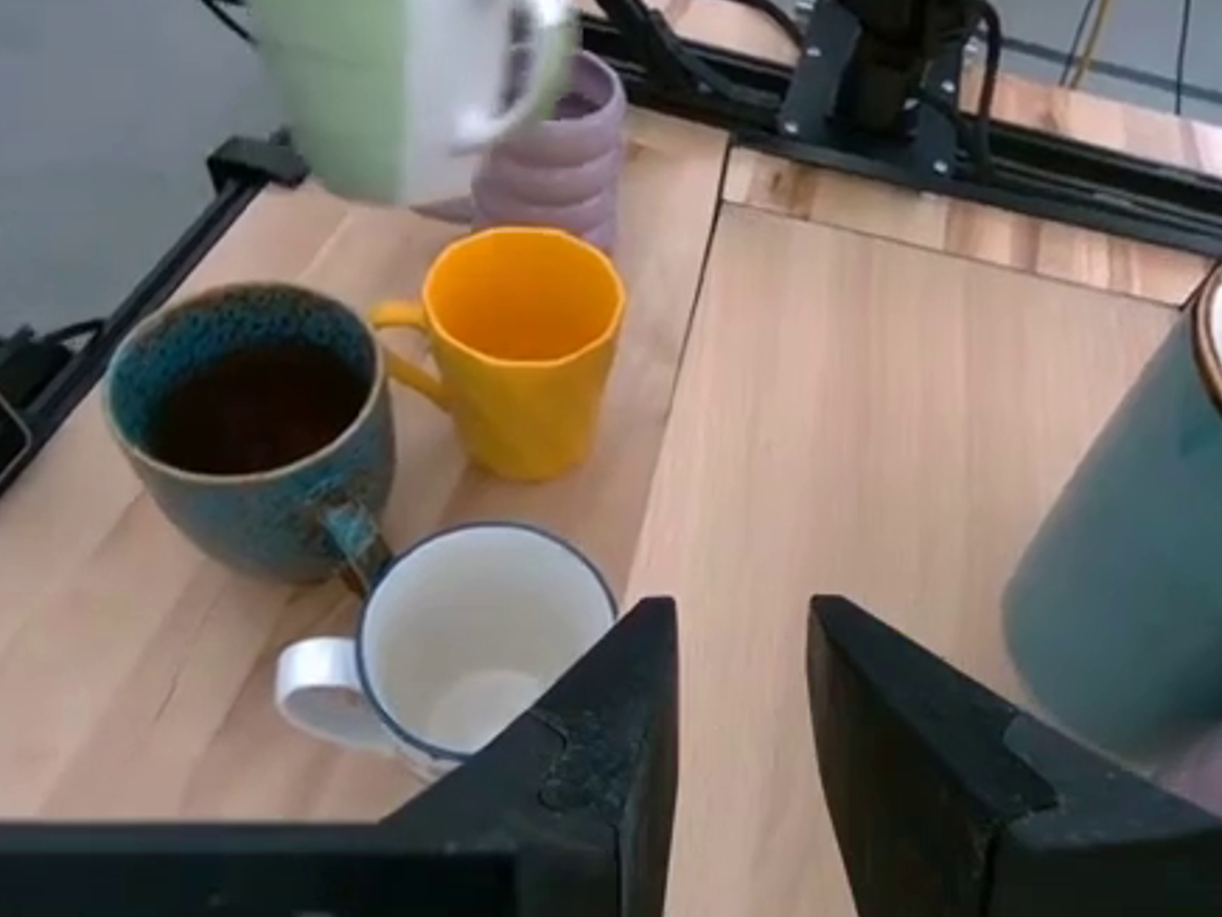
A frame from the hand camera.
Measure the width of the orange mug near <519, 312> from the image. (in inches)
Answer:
4.1 inches
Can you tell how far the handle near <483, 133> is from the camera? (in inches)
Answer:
11.6 inches
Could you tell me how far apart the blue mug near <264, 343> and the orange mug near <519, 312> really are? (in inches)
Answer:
4.7 inches
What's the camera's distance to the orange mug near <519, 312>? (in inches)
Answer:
17.6 inches
